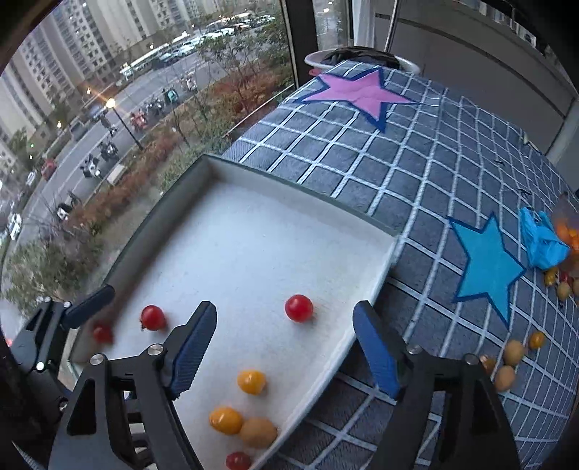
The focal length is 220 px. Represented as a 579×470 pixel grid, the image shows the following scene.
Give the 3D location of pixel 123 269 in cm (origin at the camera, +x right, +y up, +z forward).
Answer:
(-16.4, -2.3, 18.2)

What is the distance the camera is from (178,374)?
0.066 meters

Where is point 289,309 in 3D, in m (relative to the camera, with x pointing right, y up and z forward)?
(0.004, -0.044, 0.154)

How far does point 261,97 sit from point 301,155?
7.401ft

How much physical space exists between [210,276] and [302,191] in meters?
0.109

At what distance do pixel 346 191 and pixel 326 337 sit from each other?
0.139m

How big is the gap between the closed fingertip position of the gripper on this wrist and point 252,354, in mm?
60

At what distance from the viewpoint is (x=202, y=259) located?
197 millimetres

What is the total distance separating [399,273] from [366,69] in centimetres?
41.8

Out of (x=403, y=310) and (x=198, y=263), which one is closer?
(x=403, y=310)

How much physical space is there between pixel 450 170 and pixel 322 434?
1.014 feet

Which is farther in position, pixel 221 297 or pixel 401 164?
pixel 401 164

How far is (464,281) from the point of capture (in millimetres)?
155

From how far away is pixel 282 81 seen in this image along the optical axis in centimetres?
204.1

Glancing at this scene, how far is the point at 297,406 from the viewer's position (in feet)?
0.434

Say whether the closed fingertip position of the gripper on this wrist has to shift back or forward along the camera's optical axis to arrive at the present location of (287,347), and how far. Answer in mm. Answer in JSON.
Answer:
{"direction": "forward", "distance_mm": 27}

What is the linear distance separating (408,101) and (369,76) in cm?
10.4

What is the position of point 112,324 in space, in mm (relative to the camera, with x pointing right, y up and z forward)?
(-186, -85, 178)

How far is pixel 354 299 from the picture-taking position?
0.543ft

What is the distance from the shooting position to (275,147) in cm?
25.3

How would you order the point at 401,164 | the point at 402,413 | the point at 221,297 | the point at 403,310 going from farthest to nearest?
the point at 401,164 → the point at 221,297 → the point at 403,310 → the point at 402,413

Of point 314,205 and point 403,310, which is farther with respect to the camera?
point 314,205

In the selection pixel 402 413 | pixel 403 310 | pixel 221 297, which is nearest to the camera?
pixel 402 413

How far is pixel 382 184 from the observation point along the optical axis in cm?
21.0

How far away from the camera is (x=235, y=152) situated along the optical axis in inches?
10.25

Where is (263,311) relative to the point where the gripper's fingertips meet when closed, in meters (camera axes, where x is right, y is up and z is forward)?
(-0.018, -0.014, 0.041)

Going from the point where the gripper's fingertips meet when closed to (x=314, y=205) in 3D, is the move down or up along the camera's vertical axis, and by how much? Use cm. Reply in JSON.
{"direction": "up", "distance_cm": 7.2}
